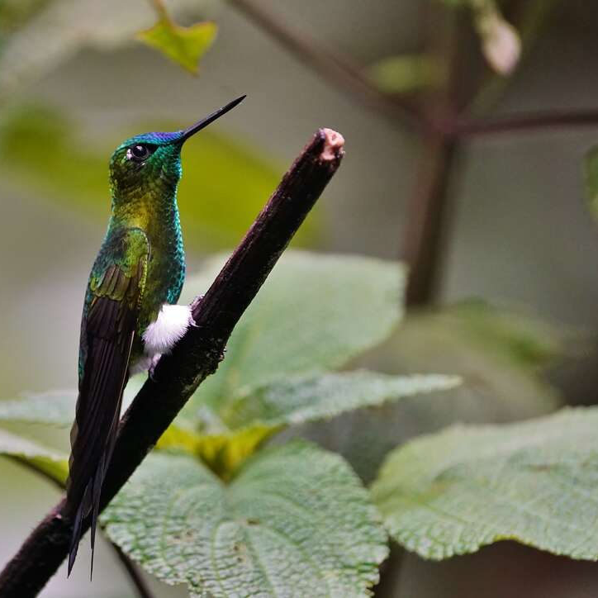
**Question:** Which is closer to the camera if you compare the hummingbird @ (x=129, y=306) and the point at (x=317, y=158)?
**Answer:** point at (x=317, y=158)

**Question:** Depth check: is the point at (x=324, y=498) in front of the point at (x=111, y=438) from the camera's point of view? (yes/no)
**Answer:** no

**Question:** What's the range from the camera to the point at (x=327, y=394)? I need it in cm.
**Answer:** 35.1

**Question:** Based on this photo, what's the distance between the hummingbird @ (x=129, y=306) and the point at (x=317, y=158)? I need it in cm.
**Answer:** 7.1

**Question:** Estimate the distance that separates the point at (x=111, y=438) and the point at (x=327, y=394). I need it in cm.
**Answer:** 8.8

